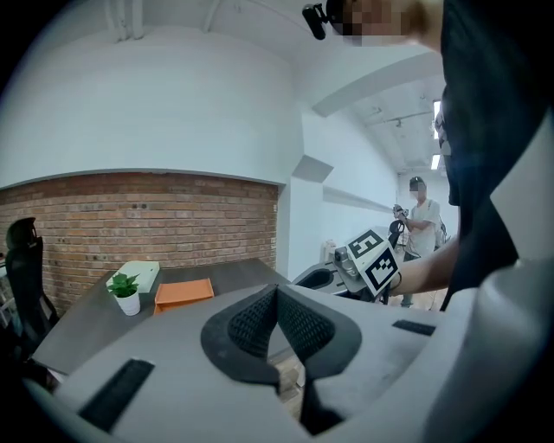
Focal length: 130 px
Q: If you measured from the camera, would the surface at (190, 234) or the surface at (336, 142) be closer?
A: Going with the surface at (190, 234).
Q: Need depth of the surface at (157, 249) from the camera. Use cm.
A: Maybe 72.5 centimeters.
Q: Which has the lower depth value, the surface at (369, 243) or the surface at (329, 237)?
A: Pretty sure it's the surface at (369, 243).
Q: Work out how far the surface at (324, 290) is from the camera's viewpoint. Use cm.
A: I'd say 19.3 centimeters.
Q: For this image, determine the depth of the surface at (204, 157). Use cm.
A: About 75.7 centimeters from the camera.
